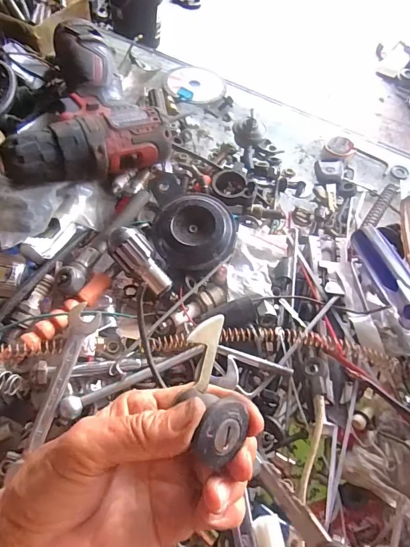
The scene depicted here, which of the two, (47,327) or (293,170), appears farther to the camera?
(293,170)

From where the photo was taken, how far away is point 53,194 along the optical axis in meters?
0.317

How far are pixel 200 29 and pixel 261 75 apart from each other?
50.2cm

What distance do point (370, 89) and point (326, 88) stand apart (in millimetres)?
251

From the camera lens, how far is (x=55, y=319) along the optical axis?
0.295 meters

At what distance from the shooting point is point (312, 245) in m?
0.350

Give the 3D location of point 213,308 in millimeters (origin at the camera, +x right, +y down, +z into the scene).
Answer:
(6, 27, 308)

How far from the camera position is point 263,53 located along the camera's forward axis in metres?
2.263

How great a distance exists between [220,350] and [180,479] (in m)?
0.095

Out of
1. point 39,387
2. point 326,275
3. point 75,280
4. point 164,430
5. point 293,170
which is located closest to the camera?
point 164,430

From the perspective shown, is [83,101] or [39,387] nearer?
[39,387]

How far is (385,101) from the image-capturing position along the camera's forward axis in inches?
84.62

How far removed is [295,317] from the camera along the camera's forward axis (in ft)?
1.019

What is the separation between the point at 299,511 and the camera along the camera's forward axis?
6.29 inches

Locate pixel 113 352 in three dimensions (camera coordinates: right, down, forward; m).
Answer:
(-0.069, 0.059, 0.299)

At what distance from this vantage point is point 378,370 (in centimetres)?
30.4

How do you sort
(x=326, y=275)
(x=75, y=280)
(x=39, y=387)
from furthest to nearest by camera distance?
1. (x=326, y=275)
2. (x=75, y=280)
3. (x=39, y=387)

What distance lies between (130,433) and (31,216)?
197 millimetres

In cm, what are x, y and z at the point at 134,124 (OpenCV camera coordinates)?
(-6.0, -12.8, 32.7)

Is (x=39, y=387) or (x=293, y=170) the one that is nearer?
(x=39, y=387)

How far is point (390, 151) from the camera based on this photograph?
436 millimetres

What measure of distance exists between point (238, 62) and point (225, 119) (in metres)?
2.033

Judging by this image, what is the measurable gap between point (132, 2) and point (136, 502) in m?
2.374
